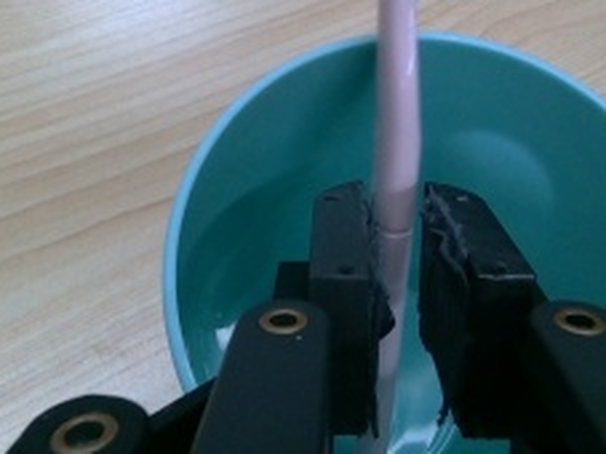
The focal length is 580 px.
The distance of the surface at (596,273) from the surface at (353,321) is about 6.4 cm.
Between the surface at (596,273) and the surface at (353,321), the one that comes first in depth is the surface at (353,321).
The surface at (153,220) sits 19.3 cm from the camera.
